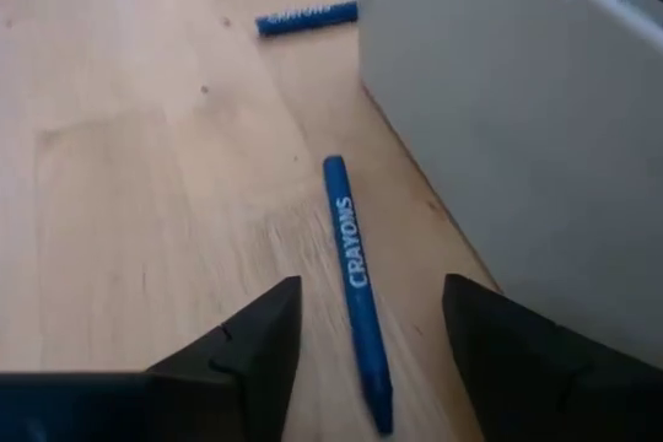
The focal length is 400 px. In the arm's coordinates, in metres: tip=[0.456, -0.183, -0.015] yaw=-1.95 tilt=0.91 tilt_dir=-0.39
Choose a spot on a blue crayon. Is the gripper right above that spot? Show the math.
Blue crayon: at (355, 283)
Going straight down, the gripper lands at: (371, 289)
Gap right in the picture ≈ -0.006 m
Gap up in the picture ≈ -0.002 m
Picture right, in the arm's axes = (cos(yaw), sin(yaw)) = (cos(-1.95), sin(-1.95)) = (-0.370, -0.929)
Picture up, in the arm's axes = (-sin(yaw), cos(yaw)) = (0.929, -0.370)
Move = gap right × picture right + gap up × picture up = -0.006 × (-0.370, -0.929) + (-0.002) × (0.929, -0.370) = (0.000, 0.006) m
Goal = tip + move = (0.456, -0.183) + (0.000, 0.006) = (0.456, -0.177) m
Distance to move = √(0.000² + 0.006²) = 0.006 m
Lined up (within 0.02 m)? 0.006 < 0.02, so yes
